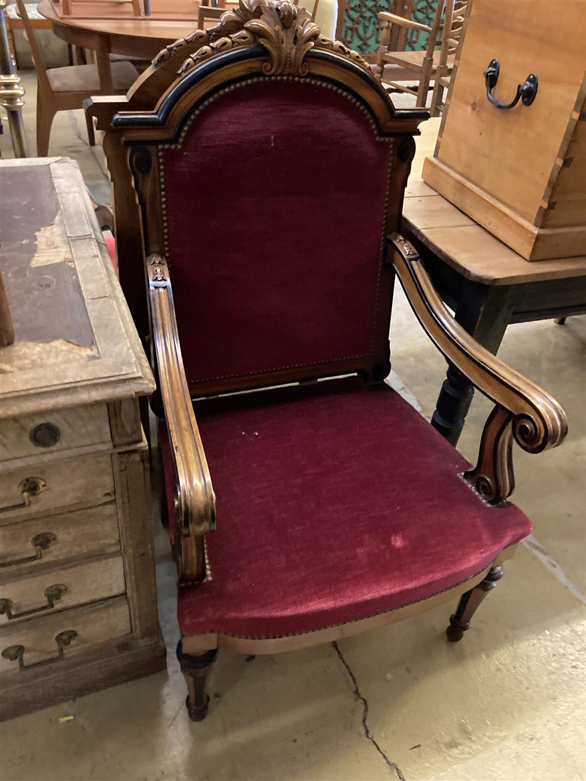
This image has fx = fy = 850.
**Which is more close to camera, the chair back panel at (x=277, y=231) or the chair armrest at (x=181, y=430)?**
The chair armrest.

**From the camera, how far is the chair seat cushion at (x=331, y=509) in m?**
Roughly 1.56 metres.

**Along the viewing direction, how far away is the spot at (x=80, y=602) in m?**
Depth: 1.57 metres.

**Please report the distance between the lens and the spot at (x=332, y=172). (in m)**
Roughly 1.66 metres from the viewpoint.

